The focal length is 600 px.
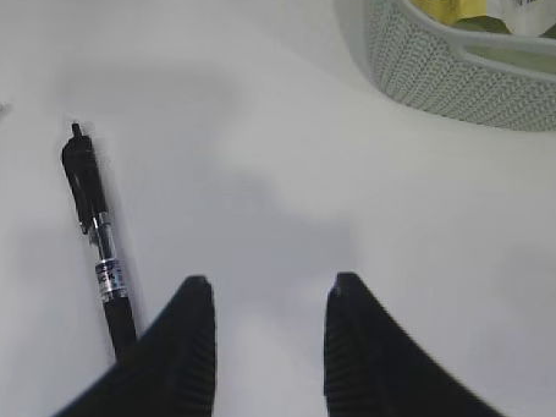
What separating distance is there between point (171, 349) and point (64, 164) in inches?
9.14

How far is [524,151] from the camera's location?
32.9 cm

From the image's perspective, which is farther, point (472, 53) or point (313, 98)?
point (313, 98)

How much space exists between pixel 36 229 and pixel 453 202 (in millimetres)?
212

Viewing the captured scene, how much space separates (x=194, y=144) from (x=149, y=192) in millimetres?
35

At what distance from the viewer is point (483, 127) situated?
13.03 inches

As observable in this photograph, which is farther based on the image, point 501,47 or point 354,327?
point 501,47

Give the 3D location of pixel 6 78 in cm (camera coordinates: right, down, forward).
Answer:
(-14.5, -6.9, 31.7)

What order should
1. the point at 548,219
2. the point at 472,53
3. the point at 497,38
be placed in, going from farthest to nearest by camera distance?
1. the point at 548,219
2. the point at 472,53
3. the point at 497,38

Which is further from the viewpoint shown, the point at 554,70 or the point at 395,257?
the point at 395,257

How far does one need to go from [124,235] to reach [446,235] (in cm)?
16.3

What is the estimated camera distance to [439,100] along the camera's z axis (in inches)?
11.93

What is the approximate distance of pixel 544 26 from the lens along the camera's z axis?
1.059 ft

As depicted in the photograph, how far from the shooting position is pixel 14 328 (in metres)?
0.280

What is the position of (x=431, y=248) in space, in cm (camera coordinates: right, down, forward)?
(7.8, 2.0, 30.8)

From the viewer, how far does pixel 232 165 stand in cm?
31.3

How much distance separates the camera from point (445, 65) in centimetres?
26.6

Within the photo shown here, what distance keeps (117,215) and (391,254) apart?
0.139 meters

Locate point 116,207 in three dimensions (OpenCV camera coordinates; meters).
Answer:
(-0.081, -0.001, 0.302)

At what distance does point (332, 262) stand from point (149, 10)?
17.6 cm

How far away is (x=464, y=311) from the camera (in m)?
0.300

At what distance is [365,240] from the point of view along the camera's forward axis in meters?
0.307

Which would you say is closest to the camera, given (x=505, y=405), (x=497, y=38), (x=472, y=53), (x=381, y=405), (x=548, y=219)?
(x=381, y=405)
